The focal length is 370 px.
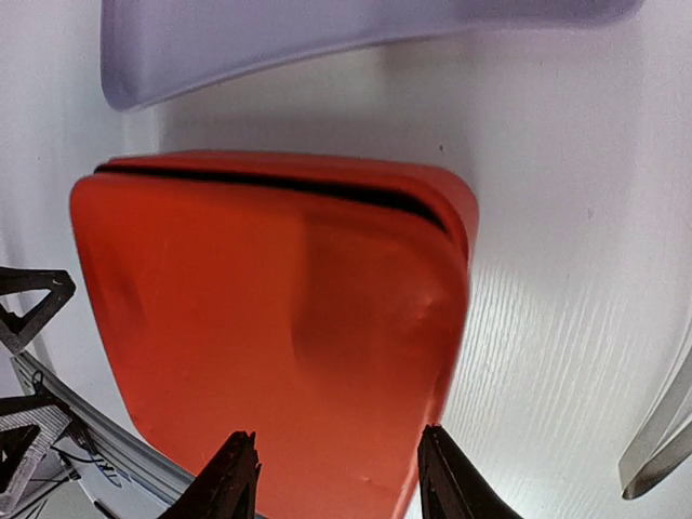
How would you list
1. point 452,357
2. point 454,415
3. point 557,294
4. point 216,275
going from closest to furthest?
point 452,357 < point 216,275 < point 557,294 < point 454,415

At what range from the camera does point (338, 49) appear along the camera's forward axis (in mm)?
144

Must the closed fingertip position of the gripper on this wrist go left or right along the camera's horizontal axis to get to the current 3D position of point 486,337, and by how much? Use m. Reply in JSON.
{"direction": "right", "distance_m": 0.068}

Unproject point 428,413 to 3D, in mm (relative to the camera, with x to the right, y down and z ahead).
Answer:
(27, 46, 102)

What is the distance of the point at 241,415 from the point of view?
0.14 metres

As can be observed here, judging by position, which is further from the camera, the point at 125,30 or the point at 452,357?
the point at 125,30

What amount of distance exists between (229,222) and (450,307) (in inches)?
2.65

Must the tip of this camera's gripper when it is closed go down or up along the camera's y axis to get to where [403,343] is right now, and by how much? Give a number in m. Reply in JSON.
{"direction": "up", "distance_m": 0.030}

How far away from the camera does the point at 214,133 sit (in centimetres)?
18.7

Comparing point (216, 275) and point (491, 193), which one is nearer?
point (216, 275)

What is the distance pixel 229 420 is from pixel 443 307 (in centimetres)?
10.7

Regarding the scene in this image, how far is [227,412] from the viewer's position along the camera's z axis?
0.14m

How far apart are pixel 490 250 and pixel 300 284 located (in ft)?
0.28

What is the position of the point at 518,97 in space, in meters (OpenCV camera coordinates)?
(0.070, -0.063, 0.123)

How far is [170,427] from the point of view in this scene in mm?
174

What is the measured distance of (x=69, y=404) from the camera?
0.45 m

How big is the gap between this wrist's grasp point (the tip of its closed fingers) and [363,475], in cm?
4.0

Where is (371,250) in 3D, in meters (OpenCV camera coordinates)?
(0.008, -0.002, 0.091)

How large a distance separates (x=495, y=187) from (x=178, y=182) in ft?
0.39

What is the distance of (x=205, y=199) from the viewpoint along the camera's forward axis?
0.11 metres

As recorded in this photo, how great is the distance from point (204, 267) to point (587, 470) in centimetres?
22.0

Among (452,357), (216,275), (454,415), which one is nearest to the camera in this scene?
(452,357)

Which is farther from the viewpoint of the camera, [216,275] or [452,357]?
[216,275]

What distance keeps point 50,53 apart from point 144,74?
0.585ft

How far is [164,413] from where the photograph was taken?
0.561ft

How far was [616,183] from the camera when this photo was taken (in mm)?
115

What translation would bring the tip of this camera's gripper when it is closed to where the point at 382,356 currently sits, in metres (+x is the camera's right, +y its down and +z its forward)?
(0.013, -0.025, 0.008)
